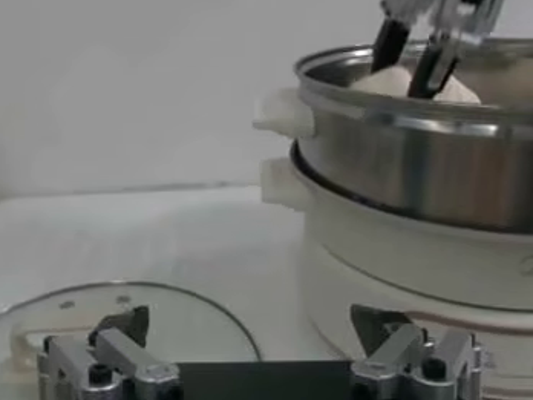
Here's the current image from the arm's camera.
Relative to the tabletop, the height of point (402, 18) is 25 cm.
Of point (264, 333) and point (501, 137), point (264, 333) is lower.
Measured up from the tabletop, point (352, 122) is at 20 cm.
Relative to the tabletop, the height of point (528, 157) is 19 cm.
